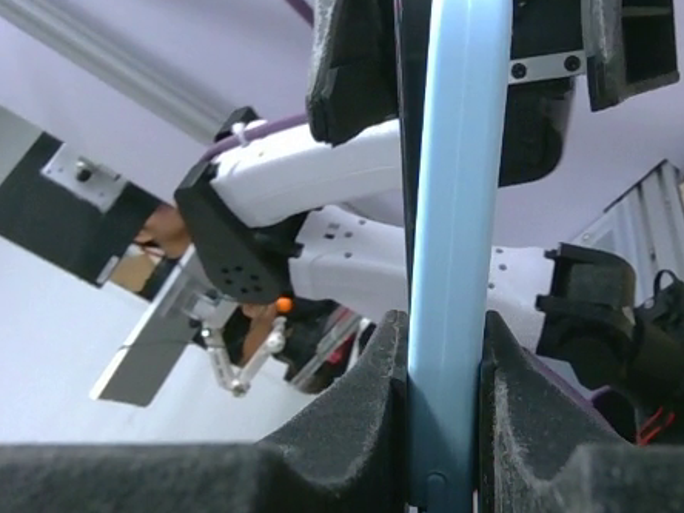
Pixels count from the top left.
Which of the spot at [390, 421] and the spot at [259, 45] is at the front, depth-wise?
The spot at [390, 421]
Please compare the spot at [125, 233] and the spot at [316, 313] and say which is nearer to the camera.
The spot at [125, 233]
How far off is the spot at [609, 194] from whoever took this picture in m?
0.752 metres
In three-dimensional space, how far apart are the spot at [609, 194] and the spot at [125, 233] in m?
0.859 metres
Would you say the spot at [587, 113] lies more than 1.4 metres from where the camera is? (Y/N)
N
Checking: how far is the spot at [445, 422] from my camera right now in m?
0.100 metres
